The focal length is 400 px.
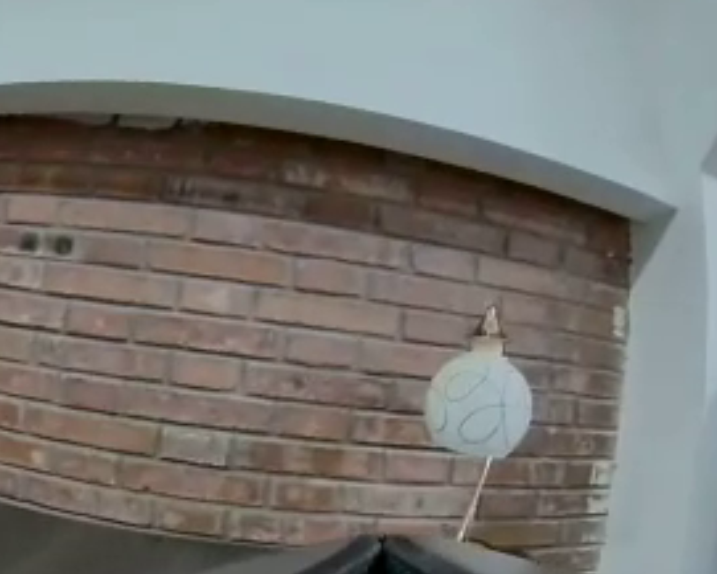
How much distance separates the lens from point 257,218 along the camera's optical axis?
2.155 feet

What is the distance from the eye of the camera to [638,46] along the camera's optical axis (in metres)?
0.699

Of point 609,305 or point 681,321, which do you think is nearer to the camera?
point 681,321

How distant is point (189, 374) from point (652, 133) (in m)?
0.944

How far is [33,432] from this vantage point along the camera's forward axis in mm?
539

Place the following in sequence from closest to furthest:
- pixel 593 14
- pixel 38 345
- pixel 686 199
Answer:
pixel 38 345 → pixel 686 199 → pixel 593 14

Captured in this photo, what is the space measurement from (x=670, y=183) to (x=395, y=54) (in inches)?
21.93

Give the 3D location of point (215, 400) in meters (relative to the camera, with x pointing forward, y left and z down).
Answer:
(0.594, 0.226, 0.175)

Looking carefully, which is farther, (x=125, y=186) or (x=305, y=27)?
(x=125, y=186)

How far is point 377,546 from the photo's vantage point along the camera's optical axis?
0.092m

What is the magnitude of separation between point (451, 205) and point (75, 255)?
654 mm

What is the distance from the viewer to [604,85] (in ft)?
2.144

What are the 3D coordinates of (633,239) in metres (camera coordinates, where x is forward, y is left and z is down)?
(0.750, -0.582, -0.116)

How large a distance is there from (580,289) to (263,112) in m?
0.649

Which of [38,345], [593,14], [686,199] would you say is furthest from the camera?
[593,14]

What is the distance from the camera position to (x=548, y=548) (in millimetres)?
614

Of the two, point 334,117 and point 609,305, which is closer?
point 334,117

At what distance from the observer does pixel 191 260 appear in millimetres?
630

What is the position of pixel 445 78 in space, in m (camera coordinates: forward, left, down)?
(0.597, -0.133, -0.333)

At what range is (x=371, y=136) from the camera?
62.6 cm

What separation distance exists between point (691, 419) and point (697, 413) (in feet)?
0.048

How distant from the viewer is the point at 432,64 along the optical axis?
598 millimetres

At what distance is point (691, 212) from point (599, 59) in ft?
1.127
